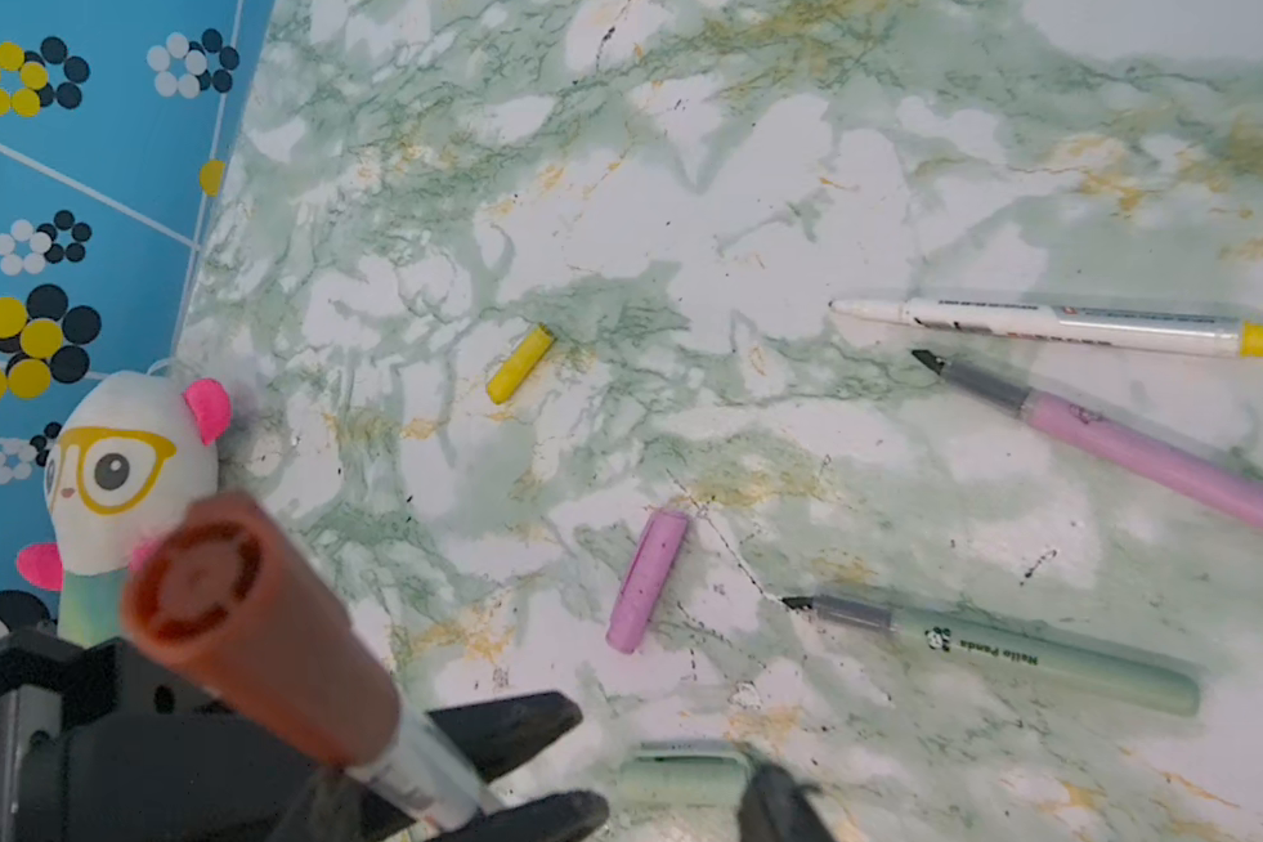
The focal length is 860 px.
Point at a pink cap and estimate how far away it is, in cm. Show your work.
Location: (649, 578)
Endpoints: (618, 649), (673, 510)
Size in the image = √((673 - 618)² + (649 - 510)²) = 149 px
Physical size ≈ 5.7 cm
Depth = focal length · physical size / size in the image = 860 · 5.7 / 149 = 32.9 cm
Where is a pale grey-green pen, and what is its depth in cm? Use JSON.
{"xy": [1016, 655], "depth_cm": 26.9}
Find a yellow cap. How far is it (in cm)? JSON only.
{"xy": [520, 359], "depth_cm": 40.8}
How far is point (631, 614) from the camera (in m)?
0.346
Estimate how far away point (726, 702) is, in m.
0.325
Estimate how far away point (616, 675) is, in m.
0.354
